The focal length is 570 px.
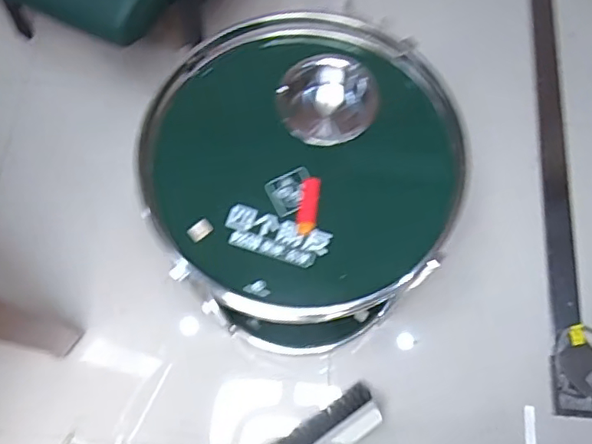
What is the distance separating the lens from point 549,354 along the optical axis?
1281 millimetres

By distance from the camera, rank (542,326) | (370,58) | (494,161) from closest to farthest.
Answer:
(370,58) < (542,326) < (494,161)

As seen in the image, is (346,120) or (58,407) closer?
(346,120)

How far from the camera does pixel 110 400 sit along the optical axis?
169.4 centimetres

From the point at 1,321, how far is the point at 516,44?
141.0 centimetres

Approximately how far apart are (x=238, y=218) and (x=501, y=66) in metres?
1.07

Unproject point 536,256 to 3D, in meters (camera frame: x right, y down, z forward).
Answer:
(0.573, 0.082, 1.350)

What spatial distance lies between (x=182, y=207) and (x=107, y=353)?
3.629 ft

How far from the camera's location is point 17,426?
4.663ft

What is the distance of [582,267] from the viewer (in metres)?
1.34

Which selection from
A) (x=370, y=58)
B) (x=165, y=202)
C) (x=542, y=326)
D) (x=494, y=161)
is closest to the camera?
(x=165, y=202)

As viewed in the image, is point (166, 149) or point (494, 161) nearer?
point (166, 149)

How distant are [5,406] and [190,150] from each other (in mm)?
976

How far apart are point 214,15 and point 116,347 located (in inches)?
40.67

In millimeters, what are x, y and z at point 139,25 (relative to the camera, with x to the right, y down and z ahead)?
(-262, -329, 952)

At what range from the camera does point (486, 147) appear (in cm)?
145.3

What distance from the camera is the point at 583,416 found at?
1.26 metres

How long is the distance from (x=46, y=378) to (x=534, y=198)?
1316 mm

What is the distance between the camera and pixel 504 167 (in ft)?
4.70

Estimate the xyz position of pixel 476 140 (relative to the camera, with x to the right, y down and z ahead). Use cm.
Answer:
(46.9, -21.1, 146.7)

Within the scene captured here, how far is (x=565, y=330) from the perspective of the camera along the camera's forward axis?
4.248 feet

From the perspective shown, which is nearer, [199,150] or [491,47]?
[199,150]

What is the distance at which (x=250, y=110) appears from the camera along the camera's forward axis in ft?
2.71
